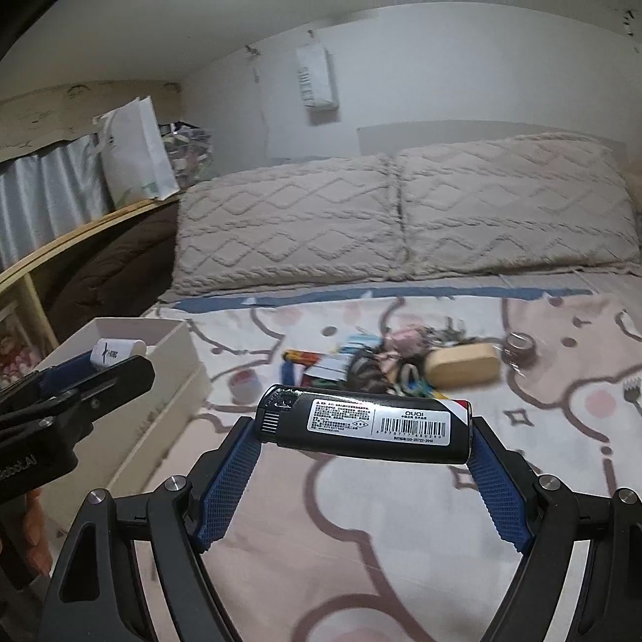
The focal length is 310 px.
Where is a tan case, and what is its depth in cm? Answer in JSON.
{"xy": [462, 363], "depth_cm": 31.8}
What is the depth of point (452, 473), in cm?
23.8
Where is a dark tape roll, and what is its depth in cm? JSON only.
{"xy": [520, 347], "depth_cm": 33.6}
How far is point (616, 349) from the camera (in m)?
0.310
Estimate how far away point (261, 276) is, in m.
0.704
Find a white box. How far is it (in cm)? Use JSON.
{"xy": [172, 346], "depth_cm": 32.7}
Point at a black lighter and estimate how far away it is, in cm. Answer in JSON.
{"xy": [365, 425], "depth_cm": 10.3}
